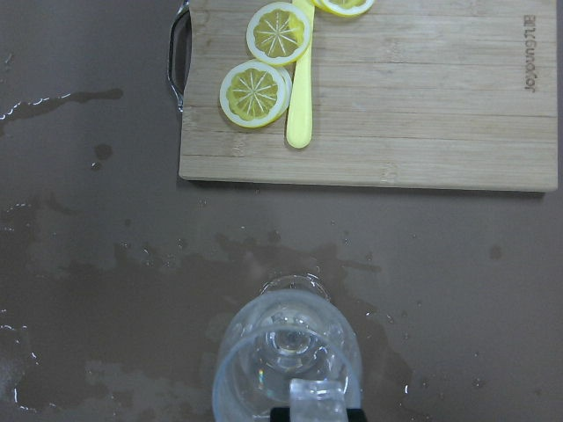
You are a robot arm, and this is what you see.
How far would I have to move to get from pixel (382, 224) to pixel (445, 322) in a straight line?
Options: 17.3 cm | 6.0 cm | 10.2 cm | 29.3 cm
10.2 cm
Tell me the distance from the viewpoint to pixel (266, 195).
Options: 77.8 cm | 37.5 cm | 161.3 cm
37.5 cm
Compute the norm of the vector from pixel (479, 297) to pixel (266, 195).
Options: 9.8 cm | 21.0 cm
21.0 cm
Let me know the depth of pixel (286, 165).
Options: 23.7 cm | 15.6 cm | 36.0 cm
36.0 cm
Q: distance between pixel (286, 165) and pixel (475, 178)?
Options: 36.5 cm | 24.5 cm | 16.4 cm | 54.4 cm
16.4 cm
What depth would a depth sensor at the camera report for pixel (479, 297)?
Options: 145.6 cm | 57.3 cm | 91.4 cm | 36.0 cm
36.0 cm
